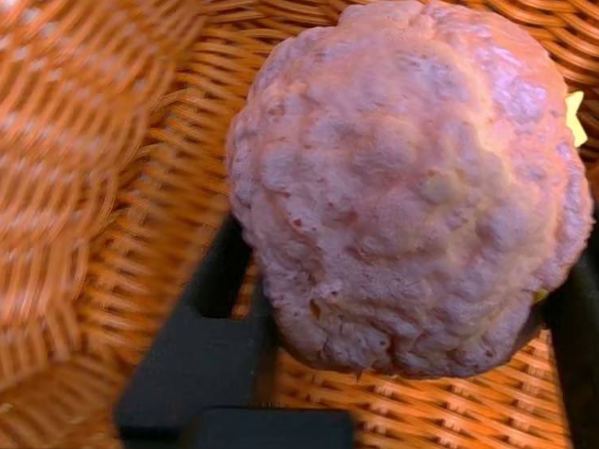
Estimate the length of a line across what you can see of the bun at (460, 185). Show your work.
Physical size ≈ 6.3 cm
Opposite edges: (231, 206), (585, 174)
Size in the image = sqrt((585 - 231)^2 + (206 - 174)^2) = 355 px
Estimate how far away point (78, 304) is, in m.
0.15
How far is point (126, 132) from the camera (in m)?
0.16
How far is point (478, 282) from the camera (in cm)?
8.2
